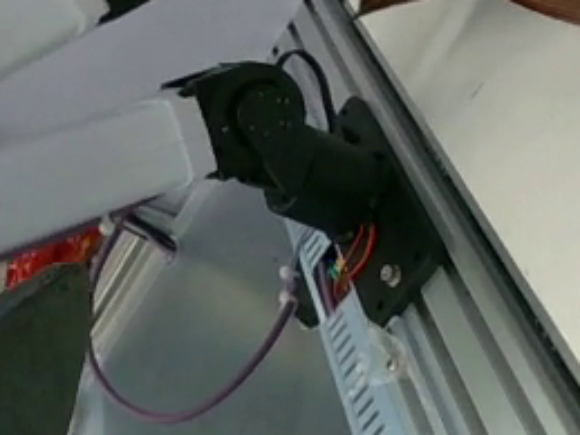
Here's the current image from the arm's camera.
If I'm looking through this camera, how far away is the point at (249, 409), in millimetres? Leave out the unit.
659
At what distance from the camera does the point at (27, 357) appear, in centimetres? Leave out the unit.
12.3
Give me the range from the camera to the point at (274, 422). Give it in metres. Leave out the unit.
0.620
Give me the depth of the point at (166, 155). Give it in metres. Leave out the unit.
0.507
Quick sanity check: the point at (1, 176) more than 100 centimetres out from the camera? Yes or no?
No.
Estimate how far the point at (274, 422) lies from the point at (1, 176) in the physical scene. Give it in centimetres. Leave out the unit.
26.1
